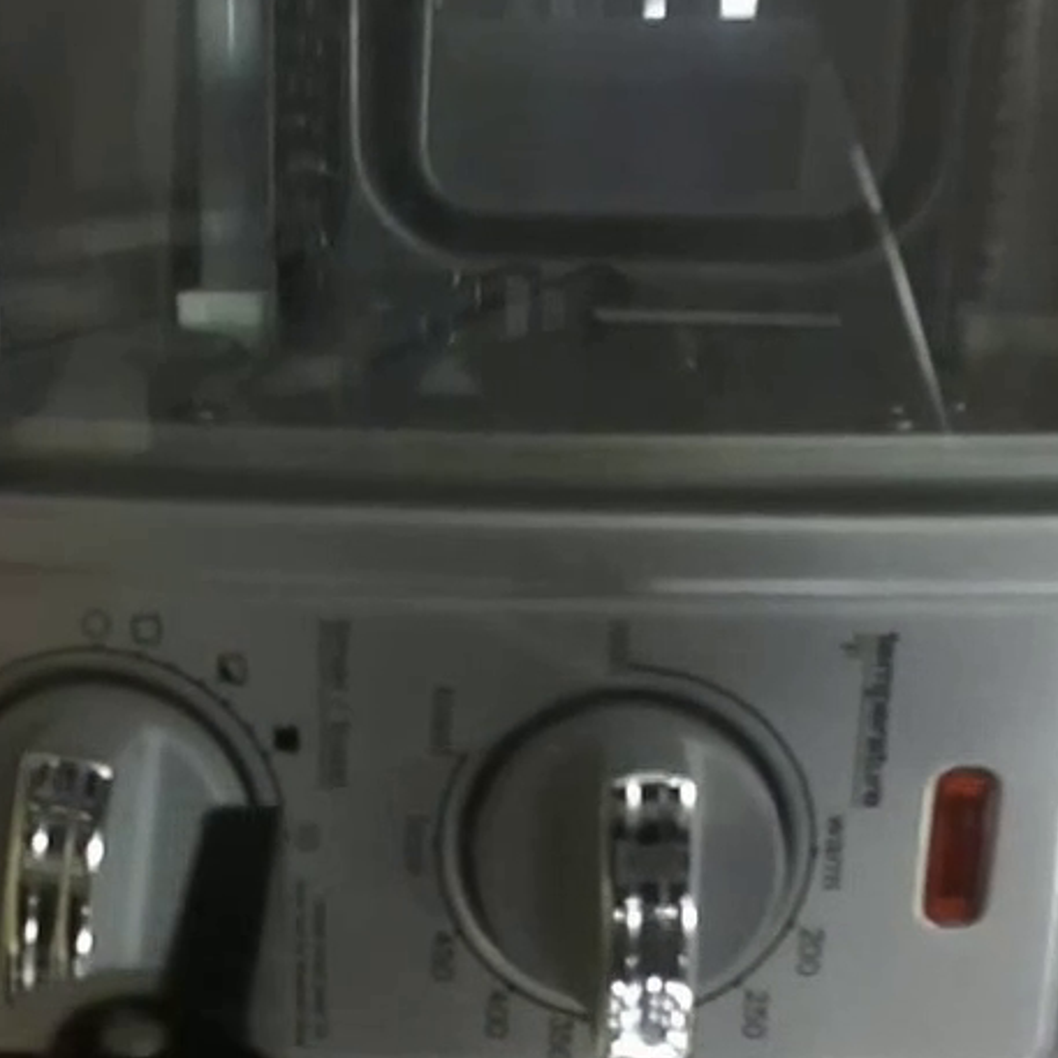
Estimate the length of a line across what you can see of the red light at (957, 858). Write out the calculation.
Physical span ≈ 2.1 cm
Endpoints: (952, 928), (966, 766)
Apparent span = √((966 − 952)² + (928 − 766)²) = 163 px
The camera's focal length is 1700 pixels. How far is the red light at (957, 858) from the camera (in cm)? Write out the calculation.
Depth = focal length × physical span / apparent span = 1700 × 2.1 / 163 = 21.9 cm
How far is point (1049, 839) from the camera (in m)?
0.205
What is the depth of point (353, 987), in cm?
20.9
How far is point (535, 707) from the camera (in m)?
0.198
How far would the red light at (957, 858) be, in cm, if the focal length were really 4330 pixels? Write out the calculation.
Depth = focal length × physical span / apparent span = 4330 × 2.1 / 163 = 55.8 cm
